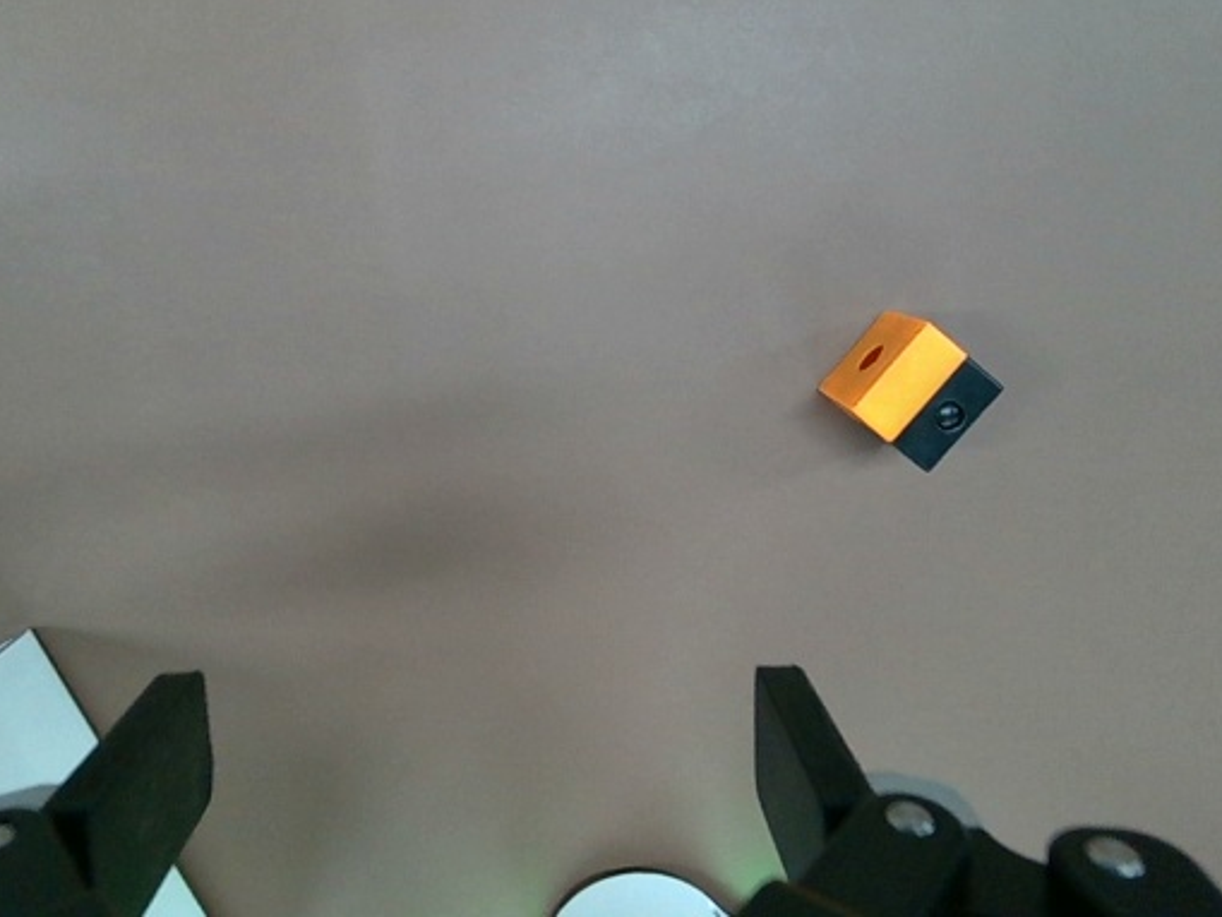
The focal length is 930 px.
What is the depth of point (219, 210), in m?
0.62
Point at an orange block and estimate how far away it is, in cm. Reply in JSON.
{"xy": [899, 366], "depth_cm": 56.5}
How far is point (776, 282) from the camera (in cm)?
63.2
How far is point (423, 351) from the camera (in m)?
0.64
